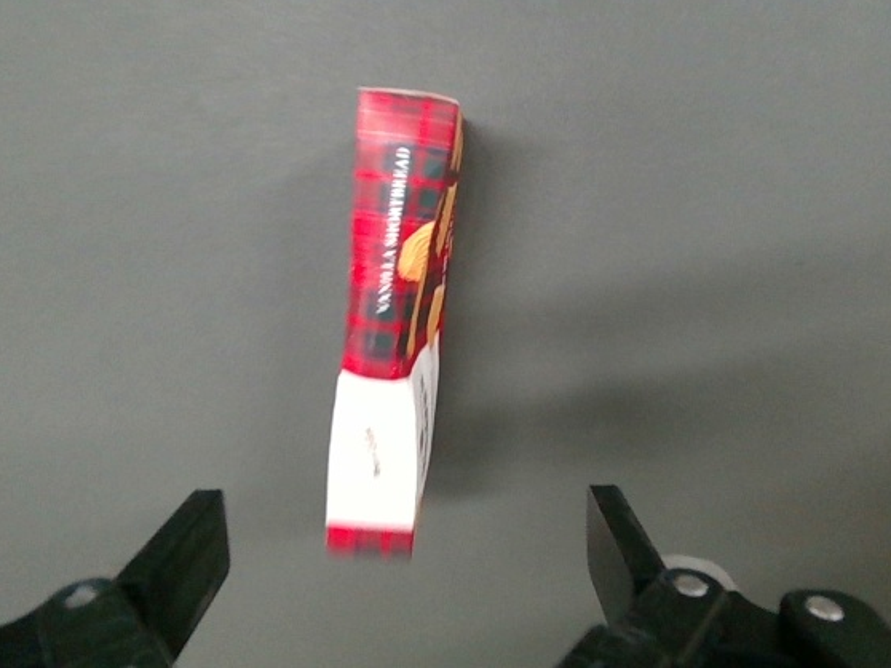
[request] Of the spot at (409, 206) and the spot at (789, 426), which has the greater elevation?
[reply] the spot at (409, 206)
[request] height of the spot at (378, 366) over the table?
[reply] 4.0 inches
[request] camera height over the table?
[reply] 14.2 inches
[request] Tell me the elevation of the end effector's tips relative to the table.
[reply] 8.3 inches
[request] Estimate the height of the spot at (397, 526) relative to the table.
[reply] 4.0 inches
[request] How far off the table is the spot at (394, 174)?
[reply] 4.2 inches
